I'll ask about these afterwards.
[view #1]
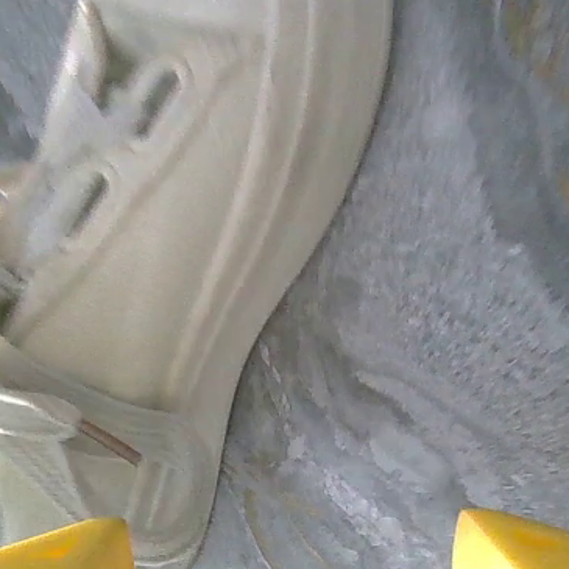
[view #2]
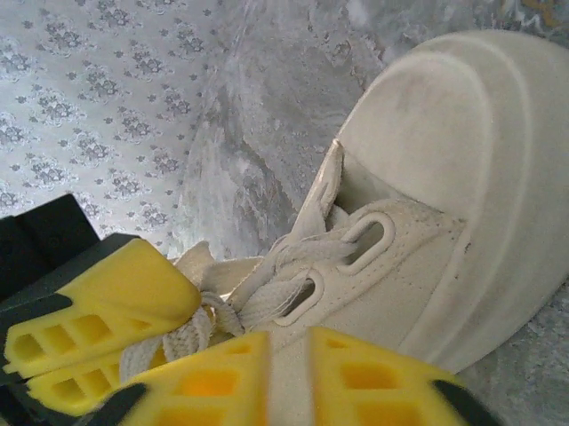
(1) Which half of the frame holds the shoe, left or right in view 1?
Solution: Left.
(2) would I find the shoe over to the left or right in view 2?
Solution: Right.
